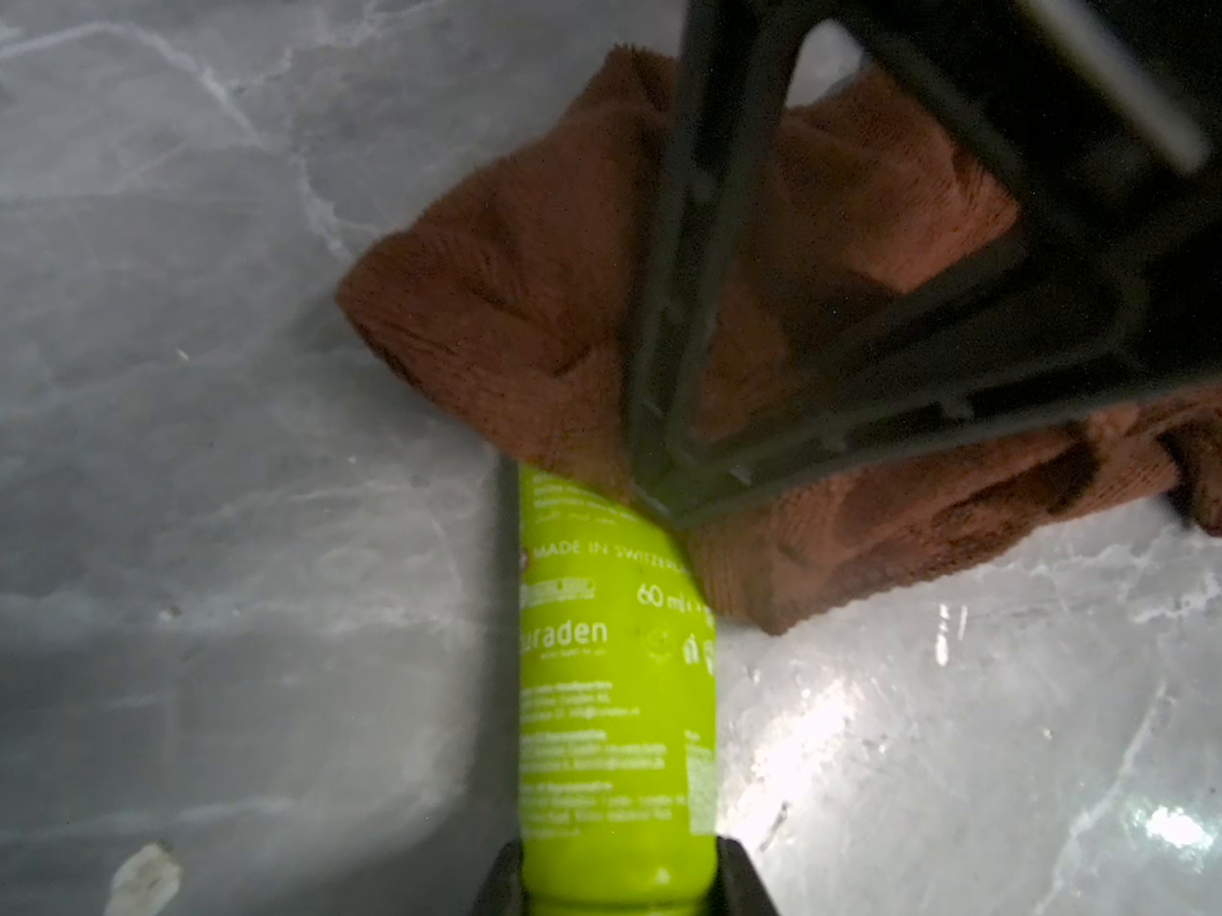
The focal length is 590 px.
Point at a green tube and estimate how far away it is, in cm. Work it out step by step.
Location: (616, 621)
Endpoints: (519, 764), (714, 764)
Span in the image = 714 - 519 = 195 px
Physical span ~ 3.0 cm
Distance from the camera = focal length * physical span / span in the image = 590 * 3.0 / 195 = 9.1 cm
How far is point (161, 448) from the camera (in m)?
0.10
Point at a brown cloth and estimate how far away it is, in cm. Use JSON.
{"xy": [486, 300], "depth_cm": 9.6}
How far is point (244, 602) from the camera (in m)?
0.10
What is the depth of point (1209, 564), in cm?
15.1
